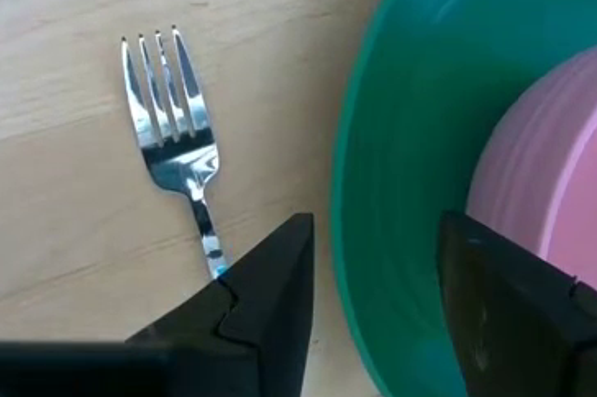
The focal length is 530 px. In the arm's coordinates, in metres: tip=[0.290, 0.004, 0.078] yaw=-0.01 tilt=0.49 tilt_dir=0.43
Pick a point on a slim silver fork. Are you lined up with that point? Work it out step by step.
Slim silver fork: pixel (171, 123)
Spot straight below the gripper: (239, 167)
Offset right in the image ≈ -0.022 m
Offset up in the image ≈ 0.016 m
Image right, in the arm's axes = (cos(yaw), sin(yaw)) = (cos(-0.01), sin(-0.01)) = (1.000, -0.010)
Image up, in the arm's axes = (-sin(yaw), cos(yaw)) = (0.010, 1.000)
Move = offset right × image right + offset up × image up = -0.022 × (1.000, -0.010) + 0.016 × (0.010, 1.000) = (-0.022, 0.016) m
New position = tip + move = (0.290, 0.004) + (-0.022, 0.016) = (0.268, 0.020) m
Distance to move = √((-0.022)² + 0.016²) = 0.027 m
Lined up (within 0.02 m)? 0.027 ≥ 0.02, so no
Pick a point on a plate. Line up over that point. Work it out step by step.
Plate: pixel (442, 54)
Spot straight below the gripper: (239, 167)
Offset right in the image ≈ 0.078 m
Offset up in the image ≈ 0.038 m
Image right, in the arm's axes = (cos(yaw), sin(yaw)) = (cos(-0.01), sin(-0.01)) = (1.000, -0.010)
Image up, in the arm's axes = (-sin(yaw), cos(yaw)) = (0.010, 1.000)
Move = offset right × image right + offset up × image up = 0.078 × (1.000, -0.010) + 0.038 × (0.010, 1.000) = (0.078, 0.037) m
New position = tip + move = (0.290, 0.004) + (0.078, 0.037) = (0.368, 0.041) m
Distance to move = √(0.078² + 0.037²) = 0.086 m
Lined up to begin with (within 0.02 m)? 0.086 ≥ 0.02, so no
